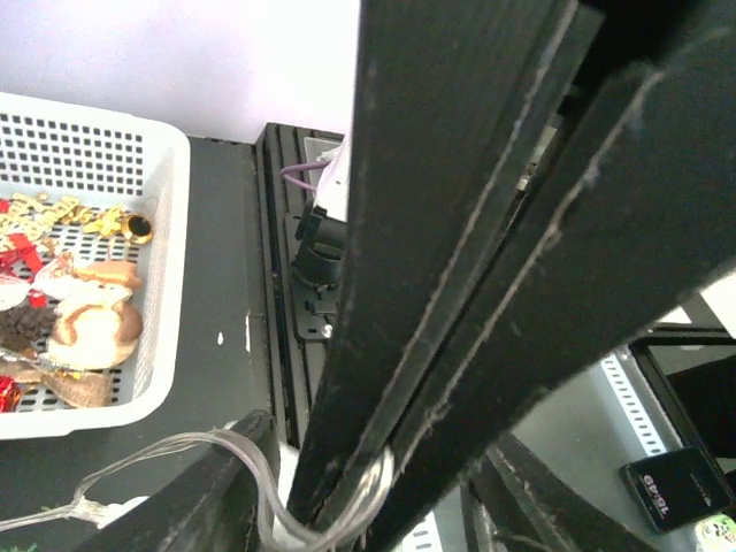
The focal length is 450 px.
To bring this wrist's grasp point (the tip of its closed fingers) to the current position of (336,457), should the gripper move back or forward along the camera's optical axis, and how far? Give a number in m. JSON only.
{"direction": "back", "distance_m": 0.047}

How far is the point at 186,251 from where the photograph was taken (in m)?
0.54

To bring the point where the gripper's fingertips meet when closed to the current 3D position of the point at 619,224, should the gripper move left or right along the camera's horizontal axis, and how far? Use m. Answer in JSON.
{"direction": "right", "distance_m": 0.017}

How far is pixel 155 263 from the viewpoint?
1.511ft

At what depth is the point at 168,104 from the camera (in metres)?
0.69

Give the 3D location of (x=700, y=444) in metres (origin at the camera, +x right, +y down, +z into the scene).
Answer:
(0.460, 0.230, 0.620)

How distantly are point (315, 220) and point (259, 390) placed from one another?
7.33 inches

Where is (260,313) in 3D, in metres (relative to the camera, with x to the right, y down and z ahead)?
(-0.128, 0.040, 0.530)

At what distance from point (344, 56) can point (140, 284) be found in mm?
451

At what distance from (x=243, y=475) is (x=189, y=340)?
0.44 meters

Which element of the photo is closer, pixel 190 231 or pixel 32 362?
pixel 32 362

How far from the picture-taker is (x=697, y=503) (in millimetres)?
554

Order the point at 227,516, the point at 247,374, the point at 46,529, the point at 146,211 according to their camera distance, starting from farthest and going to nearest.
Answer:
the point at 146,211 > the point at 247,374 > the point at 46,529 > the point at 227,516

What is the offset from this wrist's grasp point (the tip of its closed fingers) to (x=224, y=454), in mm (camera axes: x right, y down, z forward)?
(-24, -5, -25)

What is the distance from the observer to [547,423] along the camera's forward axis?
22.34 inches

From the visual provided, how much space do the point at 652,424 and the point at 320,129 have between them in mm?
687

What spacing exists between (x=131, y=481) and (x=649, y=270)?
1.474 ft

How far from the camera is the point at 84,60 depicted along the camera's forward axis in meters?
0.61

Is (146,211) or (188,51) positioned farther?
(188,51)

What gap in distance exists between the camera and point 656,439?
2.010ft

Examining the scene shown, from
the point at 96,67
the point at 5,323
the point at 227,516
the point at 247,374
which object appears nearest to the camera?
the point at 227,516

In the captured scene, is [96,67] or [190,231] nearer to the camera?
[190,231]

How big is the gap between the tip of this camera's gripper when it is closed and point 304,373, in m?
0.42

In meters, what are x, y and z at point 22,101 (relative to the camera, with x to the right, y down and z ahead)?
(-0.353, -0.180, 0.454)

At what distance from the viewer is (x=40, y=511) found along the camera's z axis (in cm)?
35.0

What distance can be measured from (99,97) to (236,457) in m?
0.76

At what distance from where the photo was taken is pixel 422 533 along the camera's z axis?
435mm
